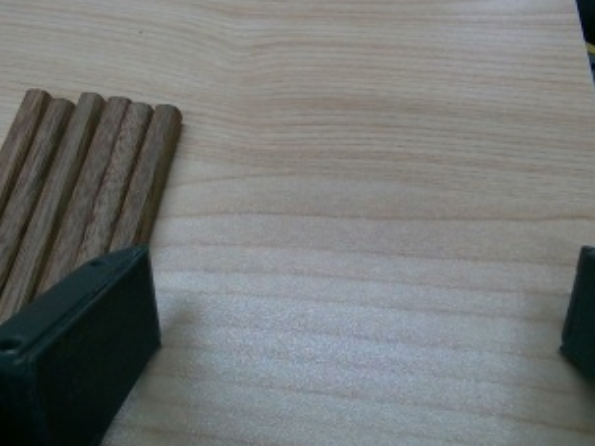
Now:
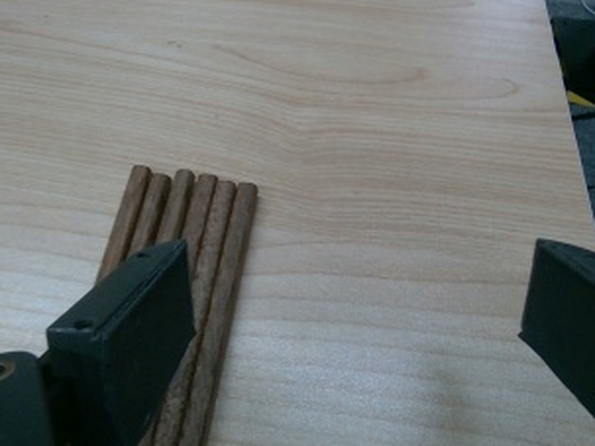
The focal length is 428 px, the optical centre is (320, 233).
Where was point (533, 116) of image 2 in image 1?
[531, 20]
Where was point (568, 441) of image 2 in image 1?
[568, 416]
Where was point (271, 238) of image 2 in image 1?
[197, 173]
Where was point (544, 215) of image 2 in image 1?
[543, 135]
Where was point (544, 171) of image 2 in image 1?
[544, 84]
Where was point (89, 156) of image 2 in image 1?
out of view
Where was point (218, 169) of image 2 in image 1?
[137, 94]
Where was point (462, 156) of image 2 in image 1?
[441, 68]
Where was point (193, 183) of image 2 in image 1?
[101, 109]
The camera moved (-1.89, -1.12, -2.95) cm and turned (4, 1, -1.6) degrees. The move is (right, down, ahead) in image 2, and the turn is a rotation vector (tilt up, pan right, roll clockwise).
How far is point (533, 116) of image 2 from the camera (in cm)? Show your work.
In image 1: (531, 20)
Lens distortion: small
Corrected for the turn = (531, 20) rotated by (-4, -1, 1.6) degrees = (521, 63)
Shift in y = 63 - 116 = -53 px
Pixels from centre = 63 - 233 = -170 px
Depth = (focal length × move down - pixels from centre × move ahead) / shift = (428 × (-1.12) - (-170) × (-2.95)) / (-53) = (-479.36 - 501.5) / (-53) = -980.86 / (-53) = 18.5 cm
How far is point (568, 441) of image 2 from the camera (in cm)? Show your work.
In image 1: (568, 416)
Lens distortion: small
Corrected for the turn = (568, 416) rotated by (-4, -1, 1.6) degrees = (561, 457)
Shift in y = 457 - 441 = 16 px
Pixels from centre = 457 - 233 = 224 px
Depth = (focal length × move down - pixels from centre × move ahead) / shift = (428 × (-1.12) - 224 × (-2.95)) / 16 = (-479.36 - (-660.8)) / 16 = 181.44 / 16 = 11.3 cm
